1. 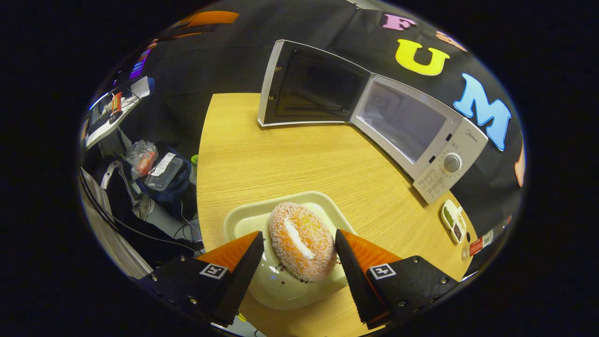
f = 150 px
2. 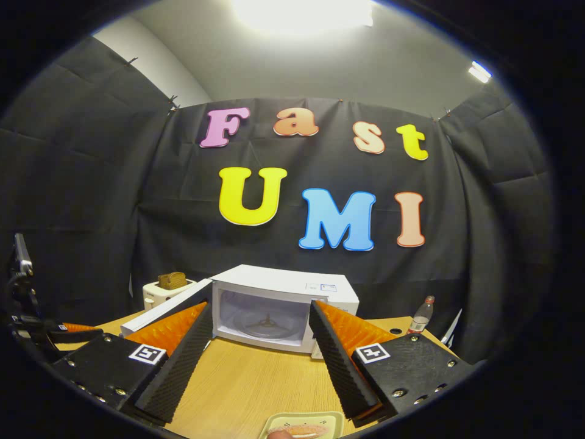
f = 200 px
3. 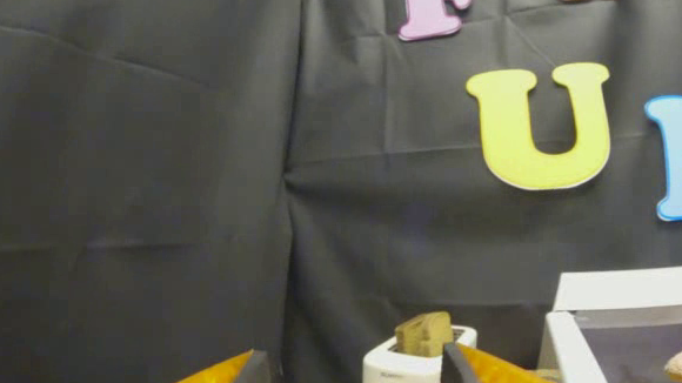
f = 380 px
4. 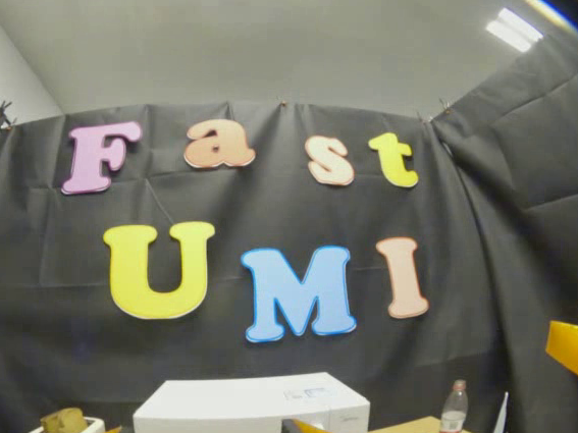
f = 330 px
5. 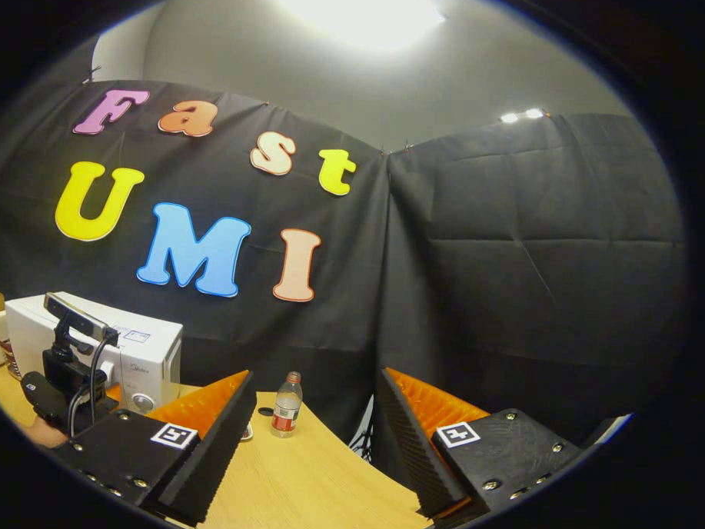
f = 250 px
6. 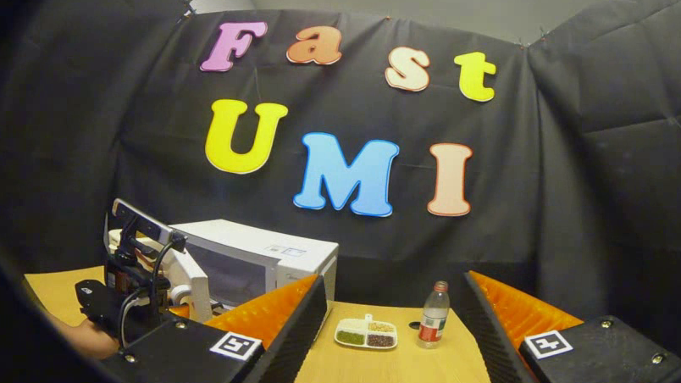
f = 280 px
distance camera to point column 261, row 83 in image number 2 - 77.6 inches
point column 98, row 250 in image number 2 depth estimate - 26.1 inches
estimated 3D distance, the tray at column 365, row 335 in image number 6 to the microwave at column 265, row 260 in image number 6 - 13.1 inches
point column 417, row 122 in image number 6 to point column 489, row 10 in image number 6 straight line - 77.6 inches
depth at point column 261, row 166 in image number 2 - 36.6 inches
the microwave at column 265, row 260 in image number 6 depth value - 21.5 inches
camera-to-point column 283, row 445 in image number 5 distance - 15.8 inches
